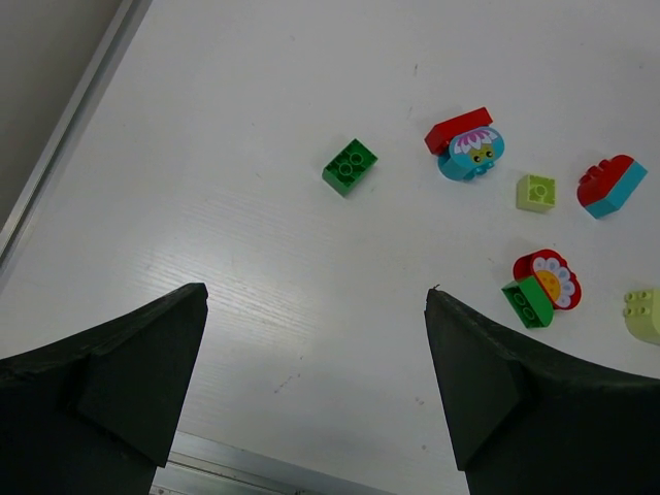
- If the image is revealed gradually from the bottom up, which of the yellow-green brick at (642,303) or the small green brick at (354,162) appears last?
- The small green brick.
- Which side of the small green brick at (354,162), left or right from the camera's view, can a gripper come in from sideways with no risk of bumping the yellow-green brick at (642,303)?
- Left.
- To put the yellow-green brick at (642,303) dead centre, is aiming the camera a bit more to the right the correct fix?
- Yes.
